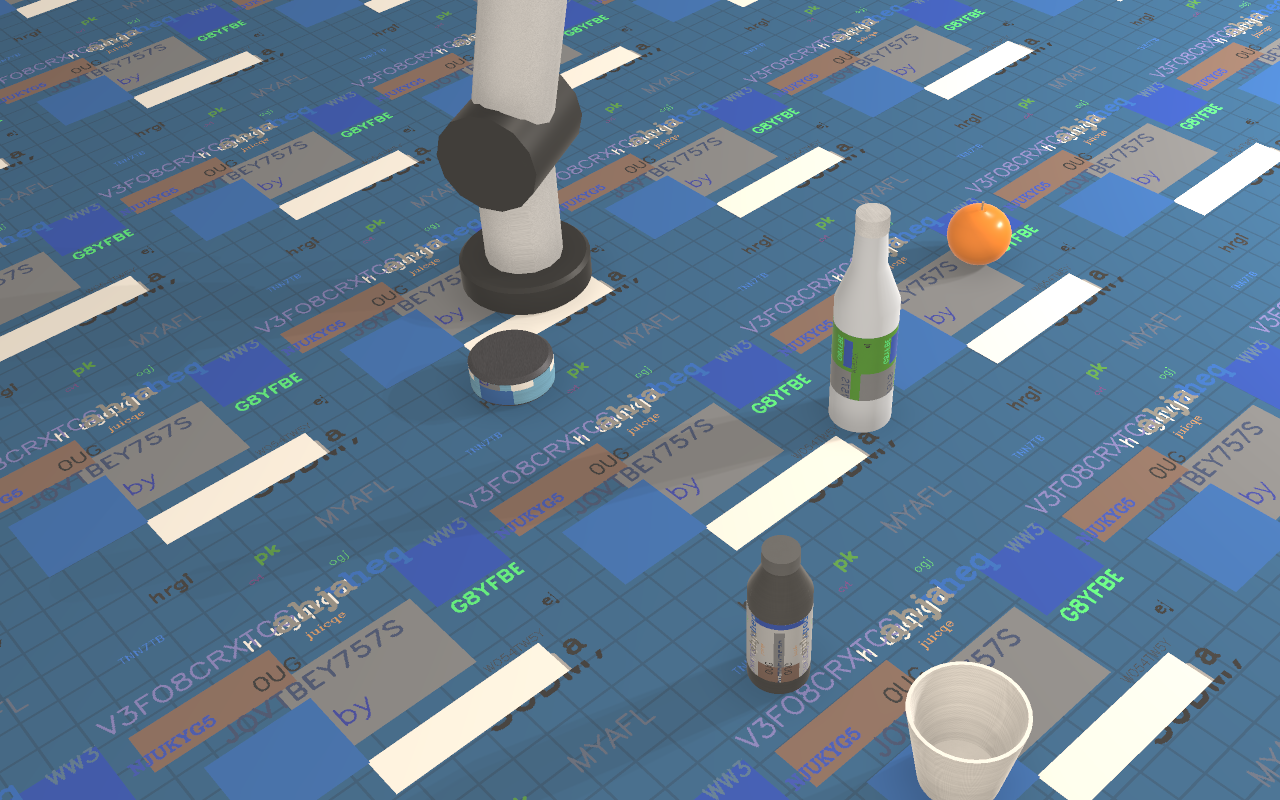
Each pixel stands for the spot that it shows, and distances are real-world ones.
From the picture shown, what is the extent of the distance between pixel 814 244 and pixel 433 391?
460 mm

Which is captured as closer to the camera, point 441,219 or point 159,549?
point 159,549

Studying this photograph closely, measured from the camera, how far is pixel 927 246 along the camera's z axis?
1.654 meters

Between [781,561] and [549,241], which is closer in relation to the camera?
[781,561]

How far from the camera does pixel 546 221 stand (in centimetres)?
156.3

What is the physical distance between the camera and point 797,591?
1141 millimetres

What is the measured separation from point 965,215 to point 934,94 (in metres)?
0.358

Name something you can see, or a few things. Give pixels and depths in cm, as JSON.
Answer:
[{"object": "cup", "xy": [966, 729], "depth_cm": 115.5}]

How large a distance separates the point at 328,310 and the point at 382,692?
1.732 feet

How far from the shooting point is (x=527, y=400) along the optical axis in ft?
4.857

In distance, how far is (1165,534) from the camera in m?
1.318

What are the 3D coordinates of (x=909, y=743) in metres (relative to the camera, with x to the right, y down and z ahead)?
(0.209, 0.266, 1.167)

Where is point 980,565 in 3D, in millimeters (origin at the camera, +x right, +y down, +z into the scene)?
(294, 143, 1301)

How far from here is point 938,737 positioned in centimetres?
115.8

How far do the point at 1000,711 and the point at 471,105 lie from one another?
2.514 ft

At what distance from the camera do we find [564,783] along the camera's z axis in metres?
1.153

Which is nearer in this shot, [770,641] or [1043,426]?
[770,641]

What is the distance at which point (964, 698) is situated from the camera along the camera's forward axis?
1.140 m
